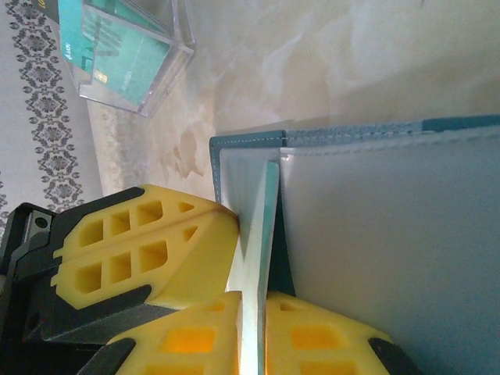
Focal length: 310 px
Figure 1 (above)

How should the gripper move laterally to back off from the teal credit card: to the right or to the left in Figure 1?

right

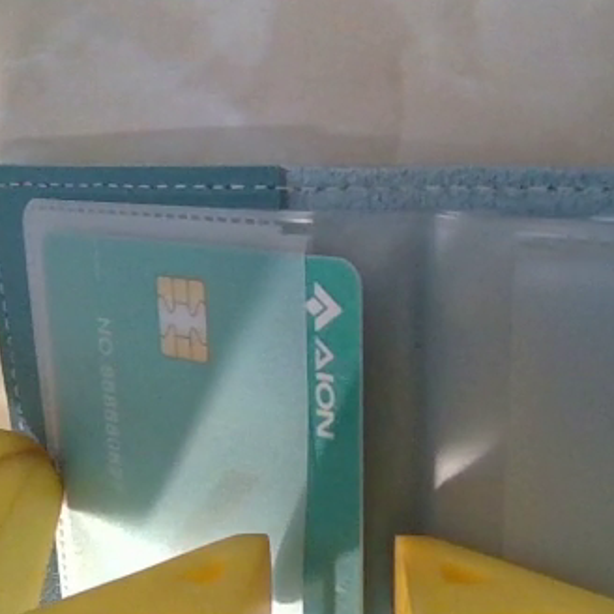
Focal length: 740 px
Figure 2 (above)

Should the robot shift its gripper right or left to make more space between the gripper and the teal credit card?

right

